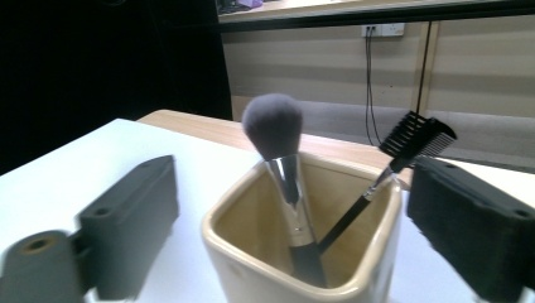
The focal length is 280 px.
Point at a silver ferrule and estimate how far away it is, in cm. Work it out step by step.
Position in the image: (283, 167)
Edges: (282, 158), (303, 244)
Apparent size = √((303 − 282)² + (244 − 158)²) = 89 px
Real size ≈ 4.9 cm
Distance from the camera = focal length × real size / apparent size = 280 × 4.9 / 89 = 15.4 cm
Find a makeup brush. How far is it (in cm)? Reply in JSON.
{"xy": [271, 120], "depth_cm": 15.2}
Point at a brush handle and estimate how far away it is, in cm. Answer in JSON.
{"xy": [305, 254], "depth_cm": 15.0}
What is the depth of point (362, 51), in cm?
127.4
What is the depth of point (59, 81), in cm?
113.5
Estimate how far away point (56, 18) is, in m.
1.107
